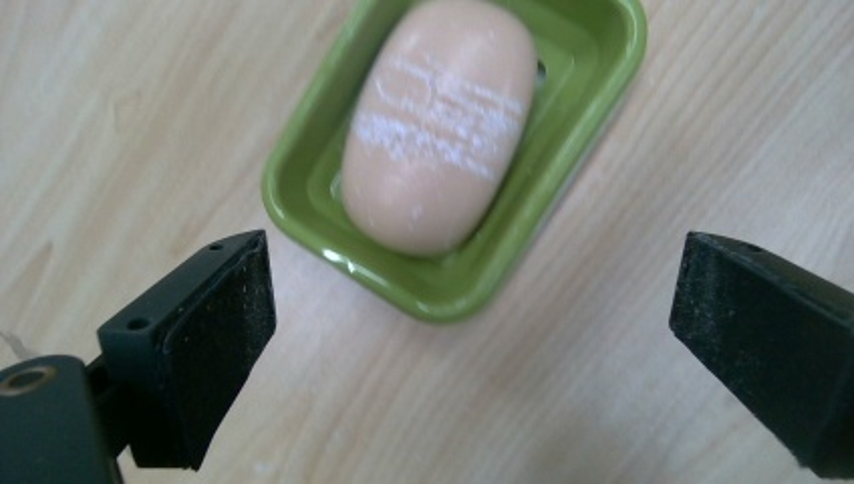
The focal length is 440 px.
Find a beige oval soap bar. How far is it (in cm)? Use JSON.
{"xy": [444, 105], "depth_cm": 14.1}
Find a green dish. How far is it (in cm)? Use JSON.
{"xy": [589, 33], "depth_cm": 14.9}
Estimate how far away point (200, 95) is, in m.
0.190
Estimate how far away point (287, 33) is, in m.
0.184
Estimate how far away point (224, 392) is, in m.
0.076
